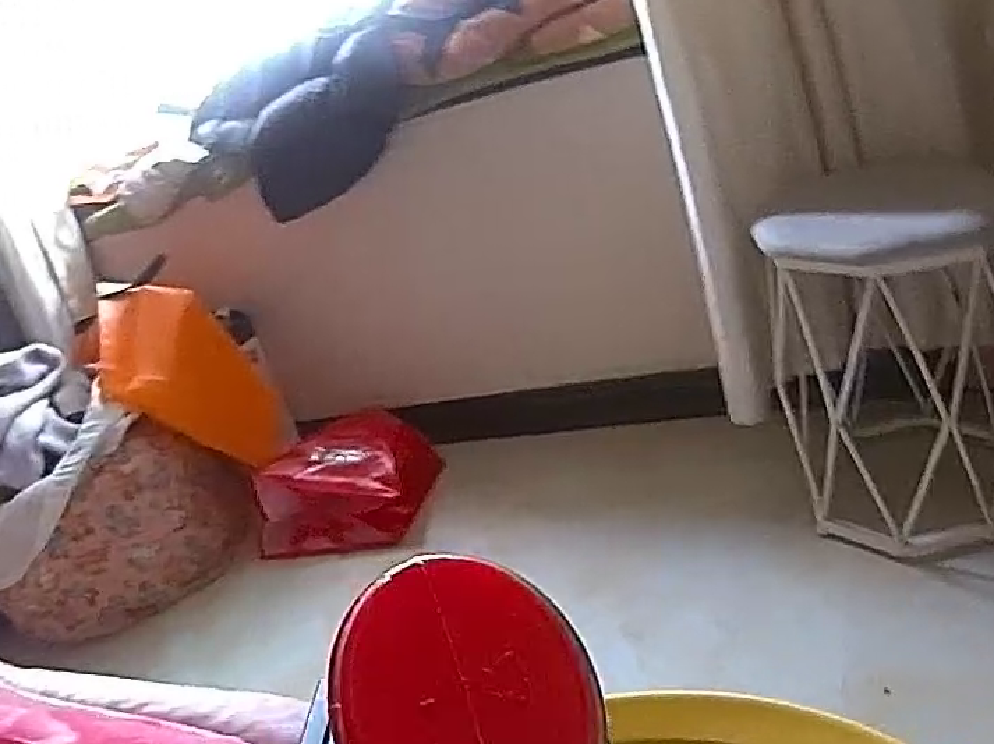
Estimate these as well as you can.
Input: In this photo, with respect to the red bag at (356, 484), does the orange bag at (169, 358) appear left or right?
Output: Left.
Input: Is the red bag at (356, 484) over 20 inches wide?
Output: No.
Input: vertically in the picture, does the orange bag at (169, 358) go down or up to reach the red bag at (356, 484)?
Output: Down.
